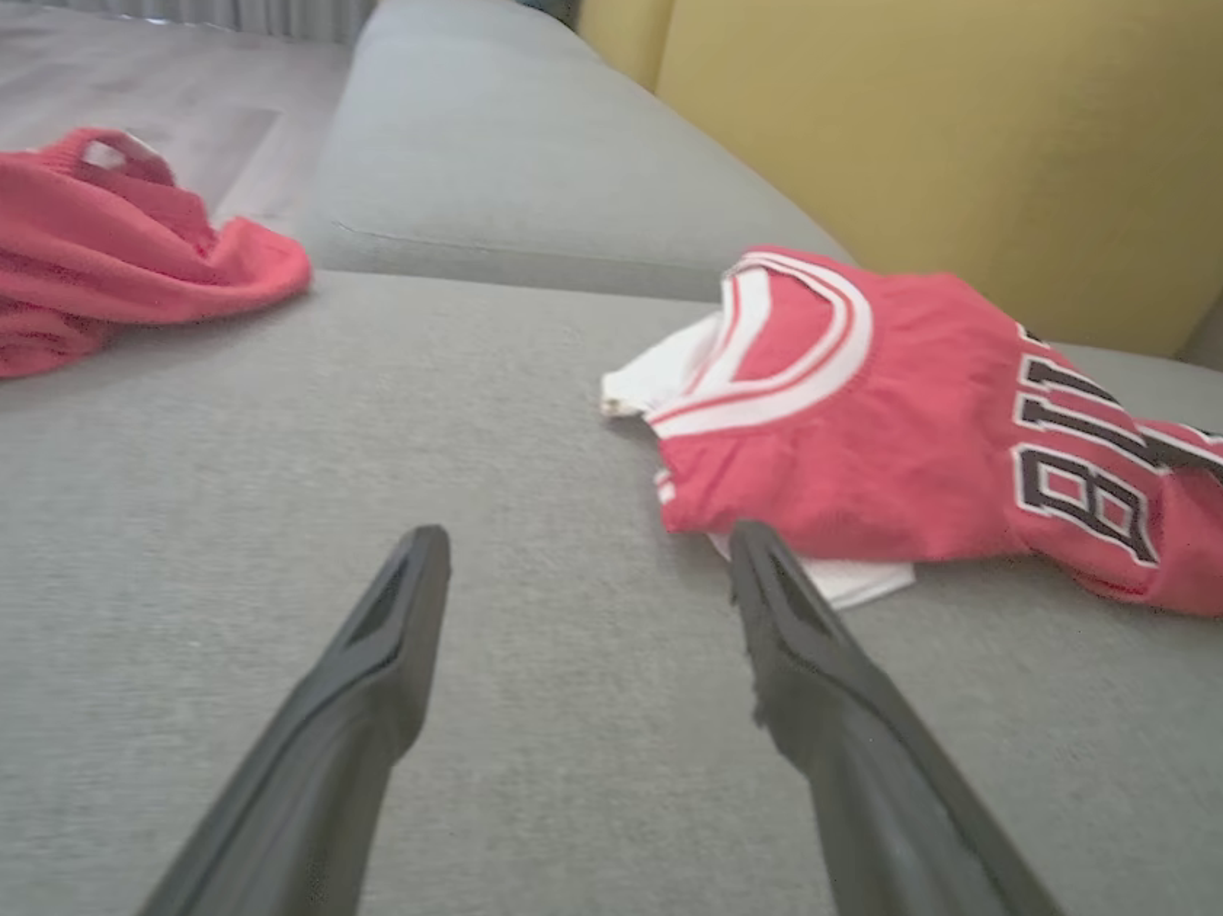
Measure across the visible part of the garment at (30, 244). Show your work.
Real size ≈ 8.0 cm
Opposite edges: (15, 152), (52, 369)
Size in pixels = sqrt((52 - 15)^2 + (369 - 152)^2) = 220 px
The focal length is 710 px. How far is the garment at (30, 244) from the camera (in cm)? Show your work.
Distance = focal length * real size / size in pixels = 710 * 8.0 / 220 = 25.8 cm
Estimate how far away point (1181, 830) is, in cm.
20.3
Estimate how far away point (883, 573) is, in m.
0.252
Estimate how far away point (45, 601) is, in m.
0.195
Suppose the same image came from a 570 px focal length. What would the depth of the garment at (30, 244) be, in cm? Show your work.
Distance = focal length * real size / size in pixels = 570 * 8.0 / 220 = 20.7 cm
